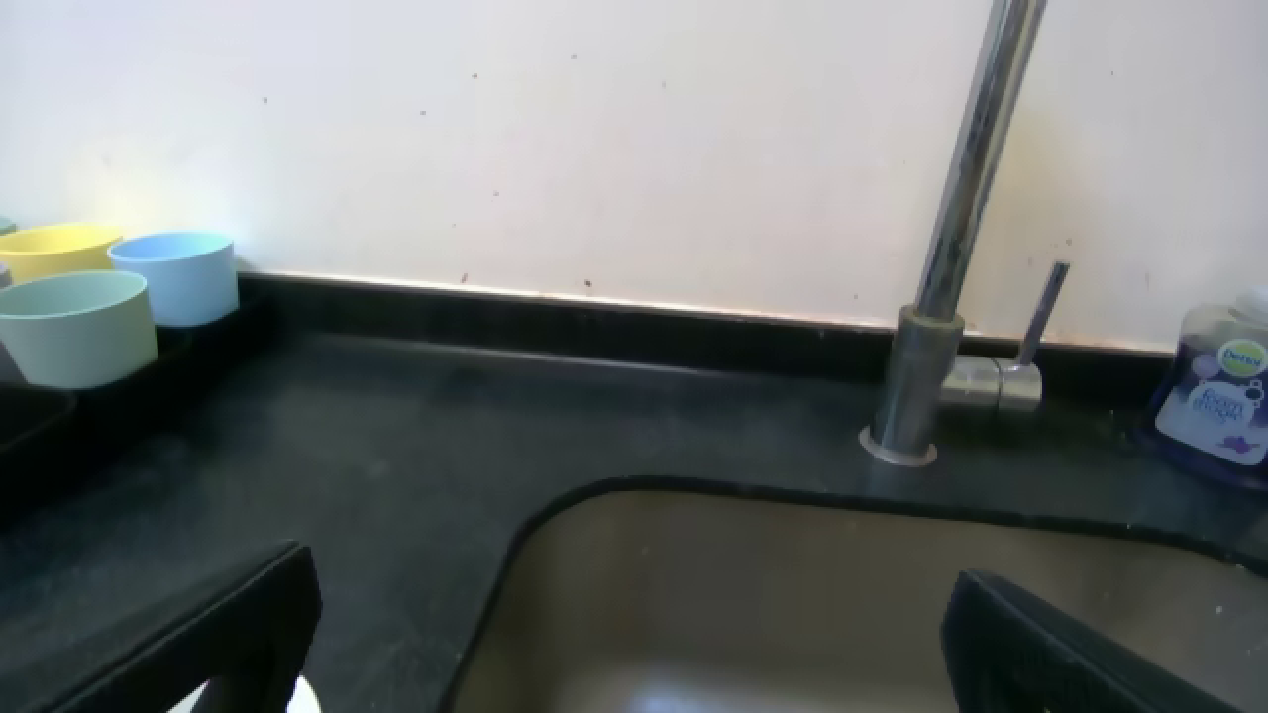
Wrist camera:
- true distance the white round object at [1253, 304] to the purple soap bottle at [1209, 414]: 7.1 cm
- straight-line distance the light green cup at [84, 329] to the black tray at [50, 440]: 6.4 cm
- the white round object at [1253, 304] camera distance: 39.3 cm
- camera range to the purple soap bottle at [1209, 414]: 40.2 cm
